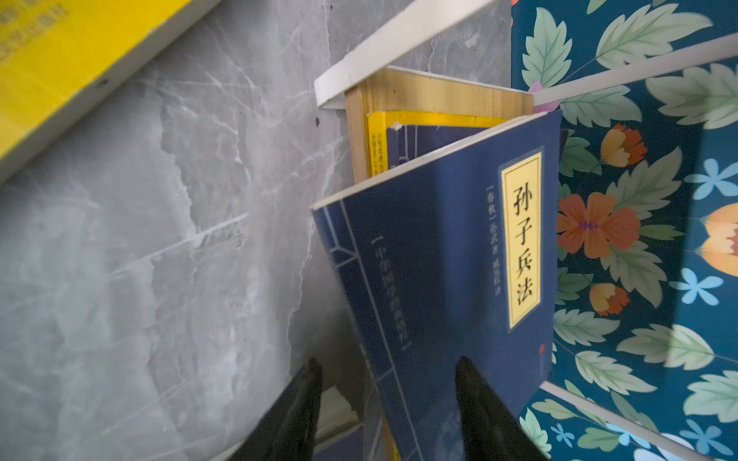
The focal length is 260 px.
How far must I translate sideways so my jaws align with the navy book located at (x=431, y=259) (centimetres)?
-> 2.0 cm to the right
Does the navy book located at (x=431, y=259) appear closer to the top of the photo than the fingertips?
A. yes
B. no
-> A
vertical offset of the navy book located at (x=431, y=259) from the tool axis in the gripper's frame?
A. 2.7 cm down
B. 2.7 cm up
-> B
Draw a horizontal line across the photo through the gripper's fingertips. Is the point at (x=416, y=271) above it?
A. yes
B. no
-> A
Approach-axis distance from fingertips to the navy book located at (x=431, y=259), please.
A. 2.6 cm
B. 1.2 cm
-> A
